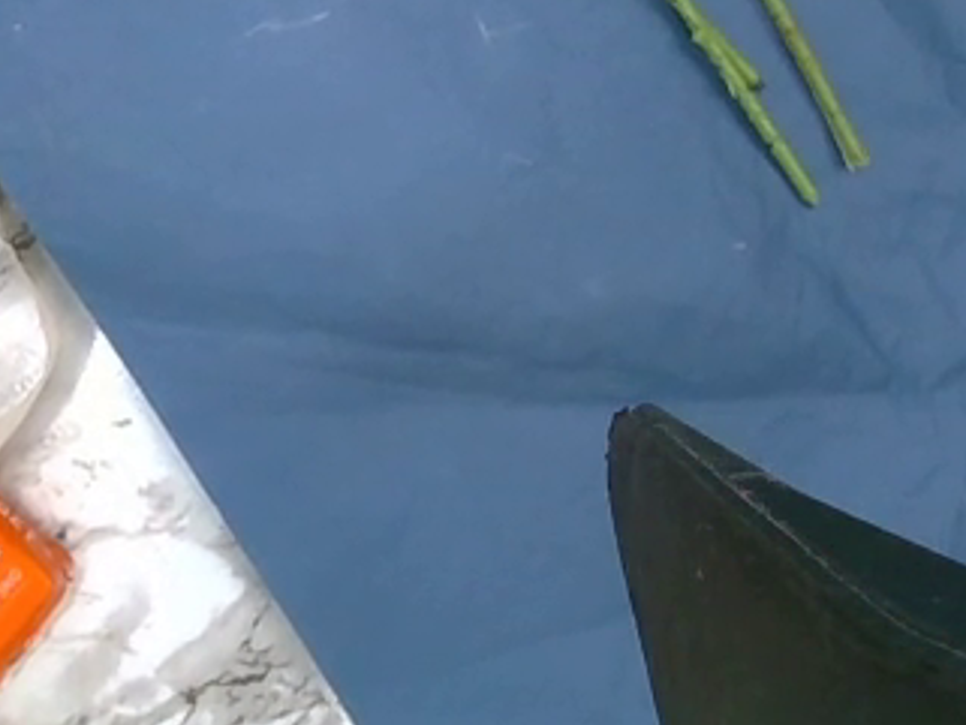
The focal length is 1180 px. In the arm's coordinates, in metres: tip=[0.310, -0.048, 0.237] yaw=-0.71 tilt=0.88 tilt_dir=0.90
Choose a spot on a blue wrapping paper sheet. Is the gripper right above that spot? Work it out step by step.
Blue wrapping paper sheet: at (386, 175)
Where the gripper would land: (342, 347)
Offset right in the picture ≈ 0.014 m
Offset up in the picture ≈ 0.053 m
Picture right, in the arm's axes = (cos(yaw), sin(yaw)) = (cos(-0.71), sin(-0.71)) = (0.758, -0.652)
Picture up, in the arm's axes = (-sin(yaw), cos(yaw)) = (0.652, 0.758)
Move = offset right × picture right + offset up × picture up = 0.014 × (0.758, -0.652) + 0.053 × (0.652, 0.758) = (0.045, 0.031) m
Goal = tip + move = (0.310, -0.048) + (0.045, 0.031) = (0.355, -0.017) m
Distance to move = √(0.045² + 0.031²) = 0.055 m
Lined up (within 0.02 m)? 0.055 ≥ 0.02, so no
